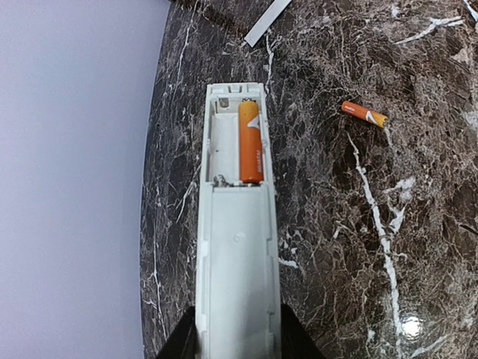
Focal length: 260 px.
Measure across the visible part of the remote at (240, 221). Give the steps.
Actual size: about 2.8 cm
Edge pixels: (199, 221), (275, 221)
Apparent size = 275 - 199 = 76 px
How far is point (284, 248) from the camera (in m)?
0.247
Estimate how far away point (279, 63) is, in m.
0.279
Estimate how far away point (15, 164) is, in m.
0.393
